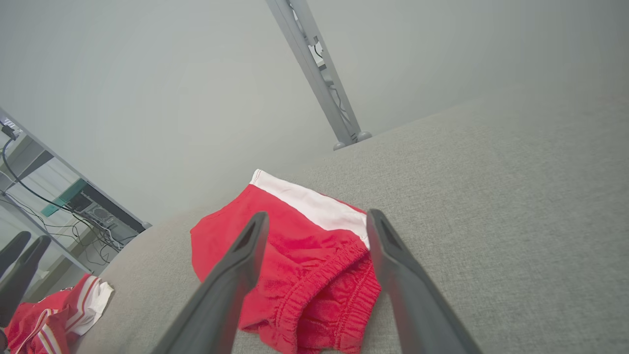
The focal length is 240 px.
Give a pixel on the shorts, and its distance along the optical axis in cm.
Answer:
(221,241), 28.9 cm

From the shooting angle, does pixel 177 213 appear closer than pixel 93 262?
Yes

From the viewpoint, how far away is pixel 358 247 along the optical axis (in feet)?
0.597

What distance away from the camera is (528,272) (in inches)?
5.86

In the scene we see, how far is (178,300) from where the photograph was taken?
295 mm

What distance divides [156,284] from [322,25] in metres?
0.575

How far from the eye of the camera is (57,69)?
2.039 feet

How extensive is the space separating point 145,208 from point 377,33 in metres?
1.026

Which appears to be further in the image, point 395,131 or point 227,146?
point 227,146

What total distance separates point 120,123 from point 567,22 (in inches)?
44.40

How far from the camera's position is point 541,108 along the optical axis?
0.247 m

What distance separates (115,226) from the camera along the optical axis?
60.86 inches

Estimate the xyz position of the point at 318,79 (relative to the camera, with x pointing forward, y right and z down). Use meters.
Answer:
(0.588, 0.010, -0.288)

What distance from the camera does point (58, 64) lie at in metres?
0.613

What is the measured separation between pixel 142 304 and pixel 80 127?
2.450 ft

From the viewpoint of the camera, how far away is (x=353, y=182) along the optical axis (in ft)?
0.985

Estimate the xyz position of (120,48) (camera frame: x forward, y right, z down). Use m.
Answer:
(0.578, -0.481, -0.370)
